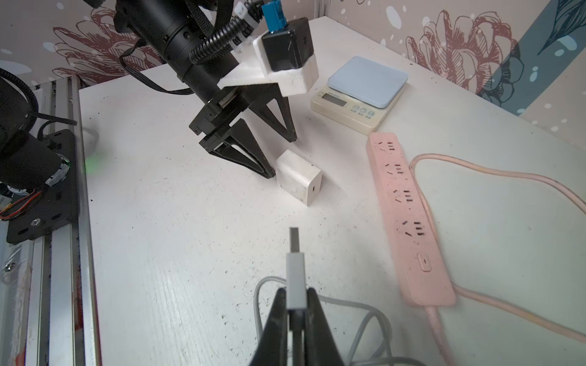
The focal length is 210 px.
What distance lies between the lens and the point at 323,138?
0.367 m

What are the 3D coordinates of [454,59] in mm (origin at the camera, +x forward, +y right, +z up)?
(482, 377, 267)

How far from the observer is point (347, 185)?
31.1 centimetres

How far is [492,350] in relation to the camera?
0.662ft

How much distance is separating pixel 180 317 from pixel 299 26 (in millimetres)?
281

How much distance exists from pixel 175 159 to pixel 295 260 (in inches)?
12.88

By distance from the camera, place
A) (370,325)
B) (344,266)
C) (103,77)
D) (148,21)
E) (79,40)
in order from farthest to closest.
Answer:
(103,77) → (79,40) → (344,266) → (370,325) → (148,21)

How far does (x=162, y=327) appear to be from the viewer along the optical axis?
0.706 ft

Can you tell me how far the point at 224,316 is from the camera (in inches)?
8.65

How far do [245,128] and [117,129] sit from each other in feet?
1.078

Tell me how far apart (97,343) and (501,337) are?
410 mm

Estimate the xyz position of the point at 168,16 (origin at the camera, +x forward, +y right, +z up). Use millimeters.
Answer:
(187, -115, 140)

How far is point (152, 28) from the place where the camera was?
19.0 cm

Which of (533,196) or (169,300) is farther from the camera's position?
(533,196)

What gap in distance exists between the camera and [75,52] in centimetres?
46.6

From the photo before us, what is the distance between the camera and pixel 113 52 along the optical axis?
49.9 cm

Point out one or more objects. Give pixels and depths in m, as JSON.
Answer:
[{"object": "scale", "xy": [361, 92], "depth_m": 0.386}, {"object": "USB plug", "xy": [294, 253], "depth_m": 0.090}]

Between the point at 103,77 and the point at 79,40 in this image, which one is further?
the point at 103,77
